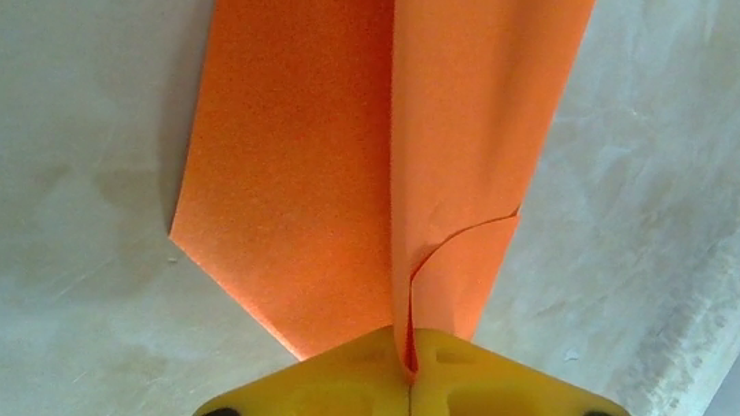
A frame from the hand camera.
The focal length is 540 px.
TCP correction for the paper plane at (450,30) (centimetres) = 0.8 to the right / 4.8 up
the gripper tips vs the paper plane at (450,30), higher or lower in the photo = lower
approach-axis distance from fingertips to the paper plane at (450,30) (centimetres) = 3.8
